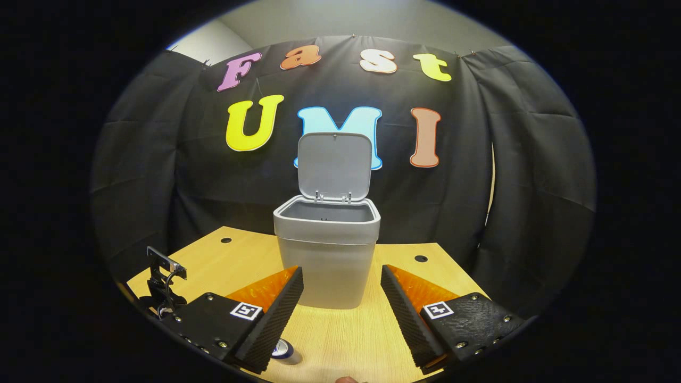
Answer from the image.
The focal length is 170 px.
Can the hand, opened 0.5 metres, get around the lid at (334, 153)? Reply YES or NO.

YES

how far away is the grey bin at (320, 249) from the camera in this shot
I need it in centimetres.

27.8

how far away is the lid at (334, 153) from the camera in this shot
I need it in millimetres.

417

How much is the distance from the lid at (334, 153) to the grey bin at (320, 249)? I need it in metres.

0.267

